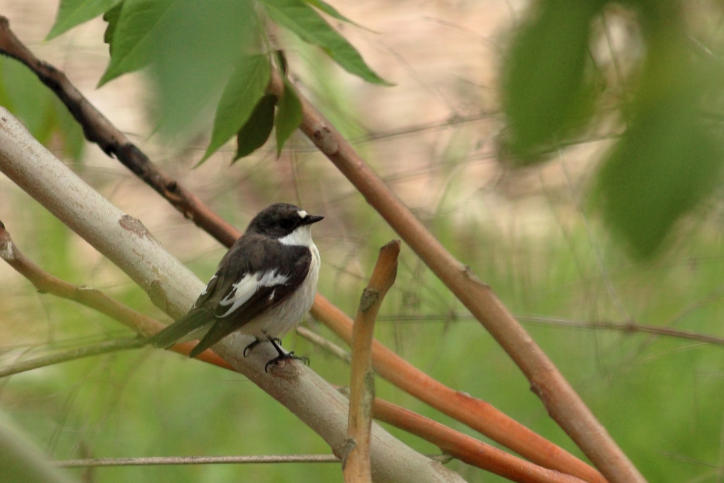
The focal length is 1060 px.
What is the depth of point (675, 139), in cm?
29.7
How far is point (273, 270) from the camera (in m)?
0.65
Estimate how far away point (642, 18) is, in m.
0.30
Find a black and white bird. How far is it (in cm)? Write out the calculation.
Location: (256, 286)
Edge pixels: (190, 356), (322, 217)
Size in the image = sqrt((322 - 190)^2 + (356 - 217)^2) = 192 px
Actual size: about 11.5 cm
Distance from the camera = focal length * actual size / size in the image = 1060 * 11.5 / 192 = 63.5 cm
